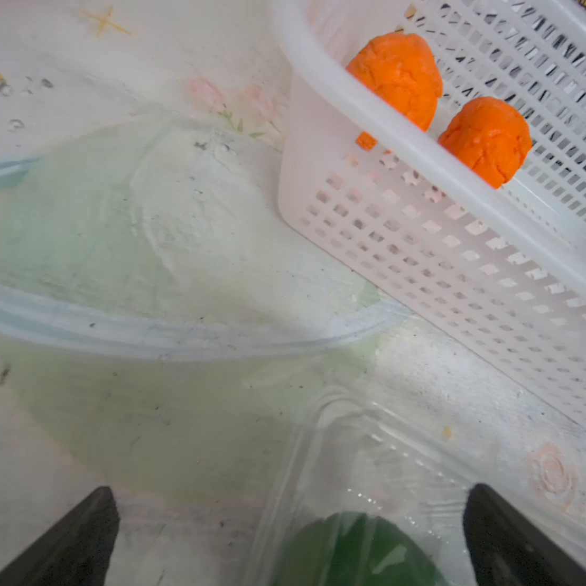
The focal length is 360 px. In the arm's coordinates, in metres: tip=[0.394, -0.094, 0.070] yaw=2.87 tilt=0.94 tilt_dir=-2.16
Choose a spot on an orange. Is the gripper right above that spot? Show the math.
Orange: pixel (393, 67)
Where the gripper would land: (237, 495)
Error right in the image ≈ 0.065 m
Error up in the image ≈ 0.210 m
Image right, in the arm's axes = (cos(yaw), sin(yaw)) = (cos(2.87), sin(2.87)) = (-0.963, 0.268)
Image up, in the arm's axes = (-sin(yaw), cos(yaw)) = (-0.268, -0.963)
Move = error right × image right + error up × image up = 0.065 × (-0.963, 0.268) + 0.210 × (-0.268, -0.963) = (-0.119, -0.185) m
New position = tip + move = (0.394, -0.094) + (-0.119, -0.185) = (0.275, -0.279) m
Length of the move = √((-0.119)² + (-0.185)²) = 0.220 m
Lined up (within 0.02 m)? 0.220 ≥ 0.02, so no
